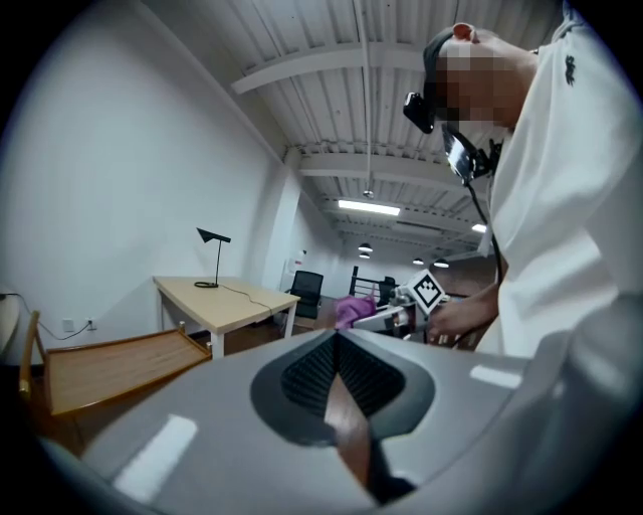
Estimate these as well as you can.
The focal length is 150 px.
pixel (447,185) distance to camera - 70 in
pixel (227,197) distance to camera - 58 in
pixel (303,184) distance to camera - 122 in
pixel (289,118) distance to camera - 64 in
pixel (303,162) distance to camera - 93 in
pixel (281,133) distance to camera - 73 in
